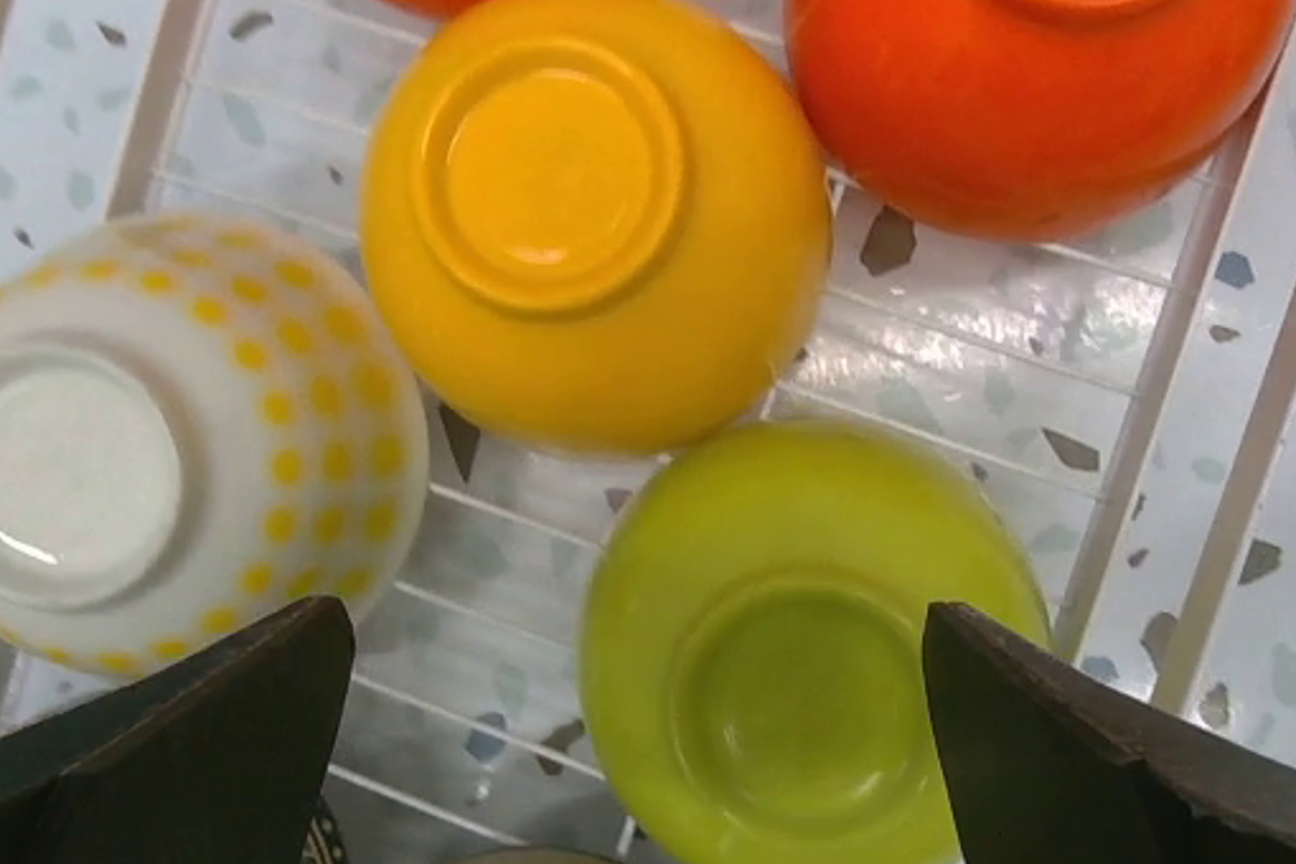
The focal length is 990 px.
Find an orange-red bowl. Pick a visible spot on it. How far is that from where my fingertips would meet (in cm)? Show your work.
Where the fingertips would meet: at (634, 621), depth ≈ 14.8 cm
Orange-red bowl: at (1038, 24), depth ≈ 18.0 cm
Forward = object depth - fingertip depth = 18.0 - 14.8 = 3.2 cm
Right of the fingertips ≈ 7.2 cm
Down from the fingertips ≈ -10.4 cm
Total distance = √(forward² + right² + down²) = √(3.2² + 7.2² + (-10.4)²) = 13.0 cm
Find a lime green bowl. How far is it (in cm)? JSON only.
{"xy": [771, 575], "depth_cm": 18.2}
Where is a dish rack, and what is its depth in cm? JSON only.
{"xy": [1032, 362], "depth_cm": 27.5}
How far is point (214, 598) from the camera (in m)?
0.206
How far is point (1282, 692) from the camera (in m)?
0.271
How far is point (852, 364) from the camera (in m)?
0.281
